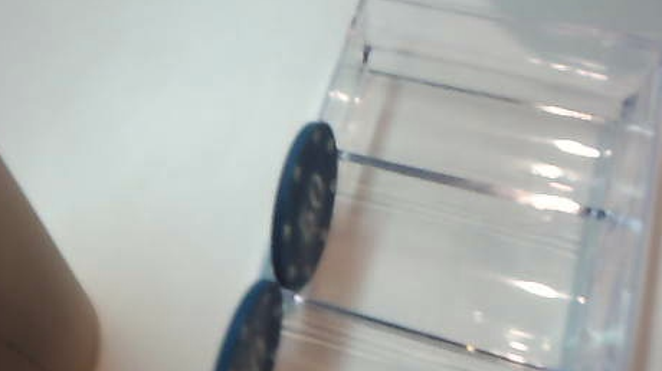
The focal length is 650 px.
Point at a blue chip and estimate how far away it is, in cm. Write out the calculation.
Position in the image: (305, 199)
Endpoints: (290, 287), (318, 123)
Size in the image = √((318 − 290)² + (287 − 123)²) = 166 px
Physical size ≈ 3.7 cm
Distance = focal length × physical size / size in the image = 650 × 3.7 / 166 = 14.5 cm
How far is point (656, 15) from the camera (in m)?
0.188
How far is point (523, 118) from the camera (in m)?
0.178
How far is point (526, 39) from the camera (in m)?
0.189
